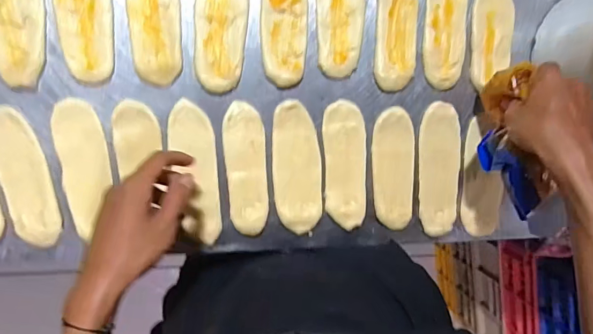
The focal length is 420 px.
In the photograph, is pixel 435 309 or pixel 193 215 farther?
pixel 193 215

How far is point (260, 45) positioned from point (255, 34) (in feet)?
0.049

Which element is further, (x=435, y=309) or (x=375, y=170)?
(x=375, y=170)

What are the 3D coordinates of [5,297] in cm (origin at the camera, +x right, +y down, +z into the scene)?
(-93.2, 41.7, 134.7)

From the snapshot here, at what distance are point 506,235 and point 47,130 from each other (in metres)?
0.639

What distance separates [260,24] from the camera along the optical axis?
53.8 cm

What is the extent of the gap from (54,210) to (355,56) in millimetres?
428

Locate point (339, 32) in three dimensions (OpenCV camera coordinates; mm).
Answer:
(56, -175, 550)

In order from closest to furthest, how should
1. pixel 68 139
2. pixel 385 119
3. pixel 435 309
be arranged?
pixel 435 309 → pixel 68 139 → pixel 385 119

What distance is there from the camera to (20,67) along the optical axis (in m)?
0.494

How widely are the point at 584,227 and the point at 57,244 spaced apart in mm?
577

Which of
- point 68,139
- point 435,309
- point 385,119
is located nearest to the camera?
point 435,309

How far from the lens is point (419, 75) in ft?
1.855

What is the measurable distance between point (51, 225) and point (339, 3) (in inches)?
18.06

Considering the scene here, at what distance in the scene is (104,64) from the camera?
512mm

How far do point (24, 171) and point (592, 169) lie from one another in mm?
611

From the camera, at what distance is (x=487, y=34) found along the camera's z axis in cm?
57.1

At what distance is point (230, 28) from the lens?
20.94 inches

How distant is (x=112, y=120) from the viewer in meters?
0.520

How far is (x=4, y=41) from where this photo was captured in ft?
1.613

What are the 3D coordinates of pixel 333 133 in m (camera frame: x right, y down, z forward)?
(0.050, -0.045, 0.563)

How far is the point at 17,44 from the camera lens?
49.4cm
